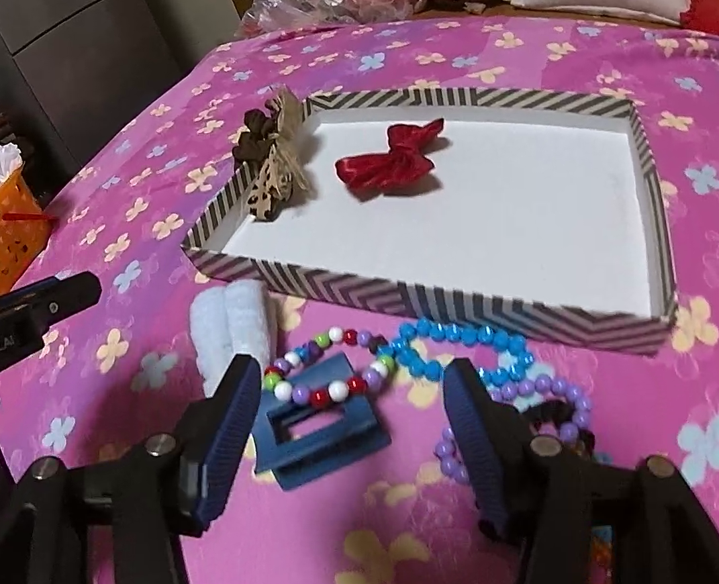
Point 334,386 sits 0.193 meters from the camera.
Given the red bow at 390,162 and the striped shallow box at 434,300, the farther one from the lens is the red bow.
The estimated depth of the brown leopard bow at 272,156 from the camera is 0.335 meters.
